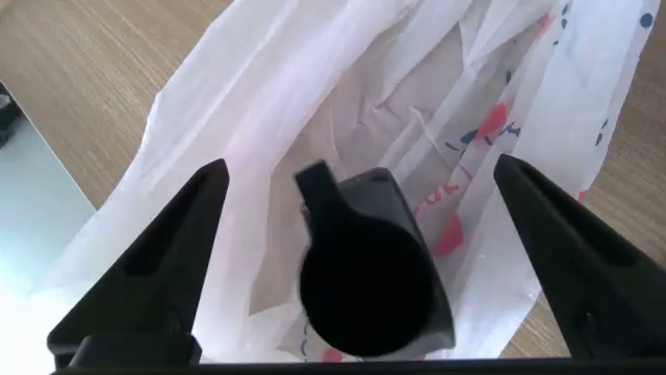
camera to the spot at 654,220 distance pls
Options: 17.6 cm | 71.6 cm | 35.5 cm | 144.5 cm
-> 17.6 cm
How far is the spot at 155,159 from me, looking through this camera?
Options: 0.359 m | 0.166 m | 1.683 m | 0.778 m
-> 0.166 m
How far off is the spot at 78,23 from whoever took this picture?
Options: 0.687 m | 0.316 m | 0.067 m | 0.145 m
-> 0.316 m
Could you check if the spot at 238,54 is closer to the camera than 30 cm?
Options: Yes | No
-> Yes
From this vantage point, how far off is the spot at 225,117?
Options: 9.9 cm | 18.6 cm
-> 18.6 cm
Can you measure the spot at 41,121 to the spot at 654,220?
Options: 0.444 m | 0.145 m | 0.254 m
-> 0.444 m
